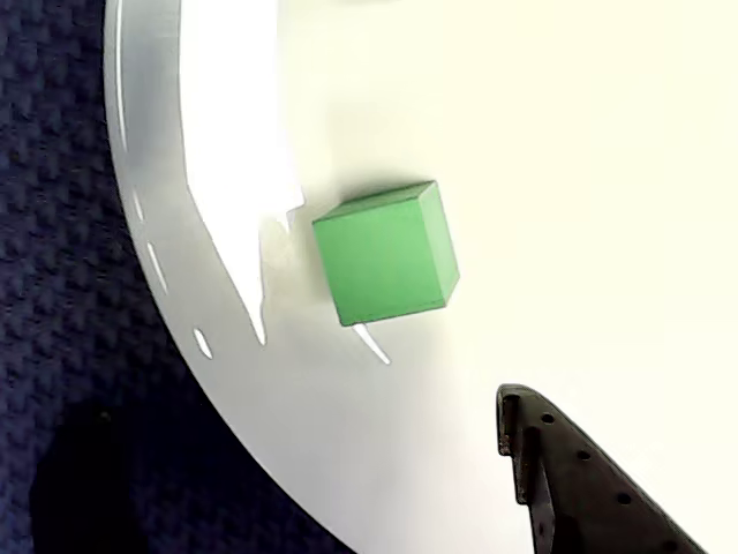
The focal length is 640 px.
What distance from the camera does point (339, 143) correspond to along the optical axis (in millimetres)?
124

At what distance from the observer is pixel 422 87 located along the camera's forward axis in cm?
12.0

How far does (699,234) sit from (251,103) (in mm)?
96

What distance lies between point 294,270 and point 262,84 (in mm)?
40

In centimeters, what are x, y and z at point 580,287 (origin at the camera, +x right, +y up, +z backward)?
(3.3, -0.3, -12.5)

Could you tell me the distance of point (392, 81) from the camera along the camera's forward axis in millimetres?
120

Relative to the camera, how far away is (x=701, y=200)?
0.12m

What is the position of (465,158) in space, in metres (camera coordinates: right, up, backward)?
(0.010, 0.022, -0.122)

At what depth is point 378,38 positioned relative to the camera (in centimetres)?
11.8

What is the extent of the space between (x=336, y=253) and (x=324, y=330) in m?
0.03

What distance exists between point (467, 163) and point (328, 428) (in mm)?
66

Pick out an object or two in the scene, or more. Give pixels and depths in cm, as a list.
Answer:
- plate (600, 174): 11.8 cm

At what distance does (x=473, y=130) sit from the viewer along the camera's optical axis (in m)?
0.12

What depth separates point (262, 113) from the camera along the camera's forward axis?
123mm

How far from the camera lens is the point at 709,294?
0.395 ft
